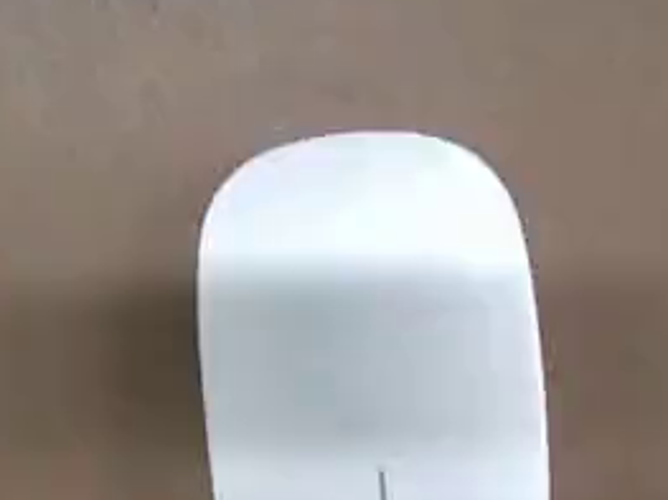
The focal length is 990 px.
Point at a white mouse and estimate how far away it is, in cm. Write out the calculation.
Pixel: (372, 348)
Edge pixels: (210, 445), (544, 417)
Apparent size = sqrt((544 - 210)^2 + (445 - 417)^2) = 335 px
Actual size ≈ 5.8 cm
Distance from the camera = focal length * actual size / apparent size = 990 * 5.8 / 335 = 17.1 cm
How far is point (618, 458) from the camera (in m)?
0.188
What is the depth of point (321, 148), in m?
0.170
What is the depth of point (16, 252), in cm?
18.0
